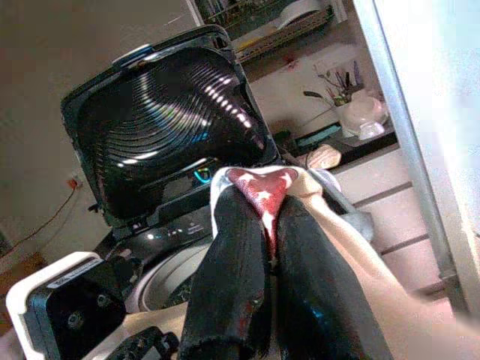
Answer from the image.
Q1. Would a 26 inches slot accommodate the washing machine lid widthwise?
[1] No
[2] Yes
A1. 2

